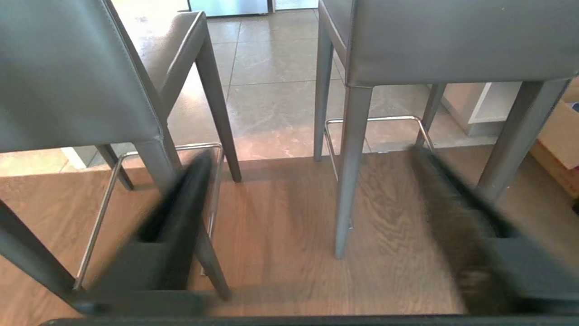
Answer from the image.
1. is the point at (489,189) nearer to camera compared to the point at (165,154)
no
2. How do the point at (272,20) and the point at (334,275) compare, which is closer to the camera?
point at (334,275)
3. How far from the point at (103,100) is the point at (367,242)? Report lengths in mm. Digits only.
737
4. How much distance separates the camera from the point at (103,100)? Report lengths in mm. Digits only.
333
5. How much farther than the point at (367,242) is the point at (521,169) from the camera? Report lengths in mm. Digits only.
187
6. How far are the point at (489,189) and the point at (272,20) from each other? Report lengths in mm. Digits only.
2019
7. What's the straight distance from the point at (334,275) over to the point at (165,154)? Report lengths in mm. Digits only.
566
